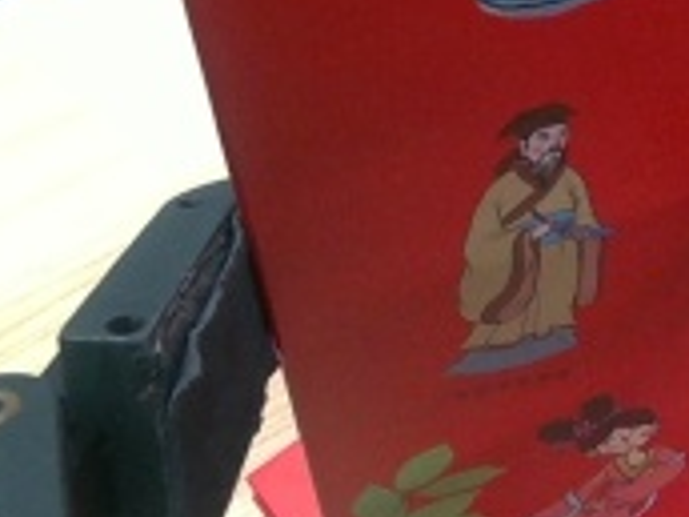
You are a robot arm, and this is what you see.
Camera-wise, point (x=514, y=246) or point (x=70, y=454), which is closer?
point (x=70, y=454)
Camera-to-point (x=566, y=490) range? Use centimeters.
15.9
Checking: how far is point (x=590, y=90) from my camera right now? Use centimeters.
7.8
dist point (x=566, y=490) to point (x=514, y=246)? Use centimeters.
8.4
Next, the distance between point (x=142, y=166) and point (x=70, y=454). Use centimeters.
28.4
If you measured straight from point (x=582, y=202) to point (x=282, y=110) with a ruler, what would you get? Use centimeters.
3.4
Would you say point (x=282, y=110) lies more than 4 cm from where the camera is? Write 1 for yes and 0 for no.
1
